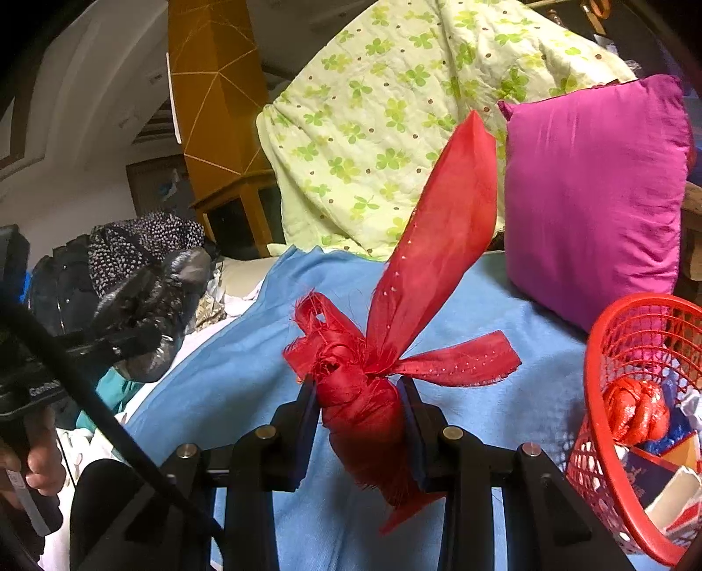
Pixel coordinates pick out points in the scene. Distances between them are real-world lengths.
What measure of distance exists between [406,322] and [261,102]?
1.492 meters

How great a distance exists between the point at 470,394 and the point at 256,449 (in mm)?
282

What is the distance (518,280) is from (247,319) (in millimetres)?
644

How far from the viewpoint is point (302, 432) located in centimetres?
7.8

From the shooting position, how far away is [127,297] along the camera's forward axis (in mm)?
141

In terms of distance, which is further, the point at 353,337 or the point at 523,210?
the point at 523,210

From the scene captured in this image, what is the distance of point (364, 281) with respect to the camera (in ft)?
2.308

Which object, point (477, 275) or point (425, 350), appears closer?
point (425, 350)

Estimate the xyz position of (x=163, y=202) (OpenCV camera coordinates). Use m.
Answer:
(-3.115, -1.731, 3.294)

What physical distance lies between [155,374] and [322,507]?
0.624 ft

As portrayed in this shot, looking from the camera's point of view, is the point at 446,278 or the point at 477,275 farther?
the point at 477,275

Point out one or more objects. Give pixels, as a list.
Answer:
- pink pillow [592,193]
- red mesh basket [614,334]

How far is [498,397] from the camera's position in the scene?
27.0 cm

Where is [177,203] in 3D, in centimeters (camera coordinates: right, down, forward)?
(-287.3, -171.9, 341.6)

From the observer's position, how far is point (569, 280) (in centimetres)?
26.8

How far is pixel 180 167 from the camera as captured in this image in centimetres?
334.2

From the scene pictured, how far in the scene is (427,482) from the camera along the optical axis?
0.209ft

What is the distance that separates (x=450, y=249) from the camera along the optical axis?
0.309 feet
